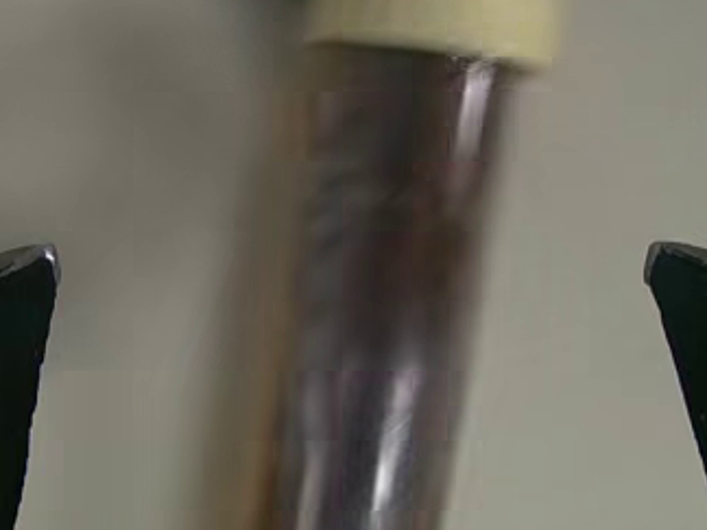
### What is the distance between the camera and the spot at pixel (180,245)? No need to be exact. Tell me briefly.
The camera is 143 millimetres from the spot at pixel (180,245).

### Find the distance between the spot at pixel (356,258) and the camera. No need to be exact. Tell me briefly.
It's roughly 129 millimetres from the lens.

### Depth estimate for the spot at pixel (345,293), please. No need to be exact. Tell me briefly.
Close to 130 millimetres.

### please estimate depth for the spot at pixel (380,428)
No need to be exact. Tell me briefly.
It's about 131 millimetres away.

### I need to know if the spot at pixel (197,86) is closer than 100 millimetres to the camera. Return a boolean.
False

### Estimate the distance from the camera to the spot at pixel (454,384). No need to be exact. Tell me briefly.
140 millimetres from the camera.

